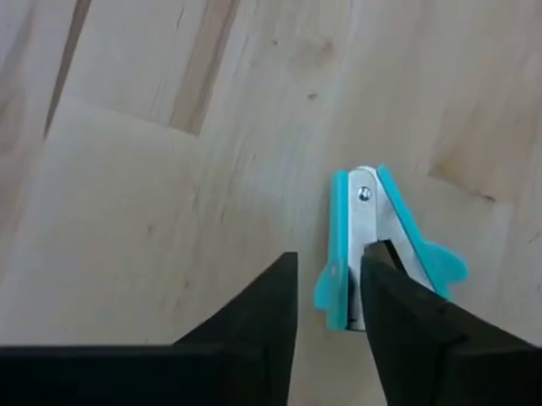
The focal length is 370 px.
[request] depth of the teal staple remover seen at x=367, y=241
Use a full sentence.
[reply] Looking through the camera, the teal staple remover seen at x=367, y=241 is about 0.110 m away.
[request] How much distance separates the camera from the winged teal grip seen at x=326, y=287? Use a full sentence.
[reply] The distance between the camera and the winged teal grip seen at x=326, y=287 comes out to 0.114 m.
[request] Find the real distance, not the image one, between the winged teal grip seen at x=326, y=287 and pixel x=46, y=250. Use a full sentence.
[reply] The estimated distance from pixel x=46, y=250 to the winged teal grip seen at x=326, y=287 is 0.081 m.
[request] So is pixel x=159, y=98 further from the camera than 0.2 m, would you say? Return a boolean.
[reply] false
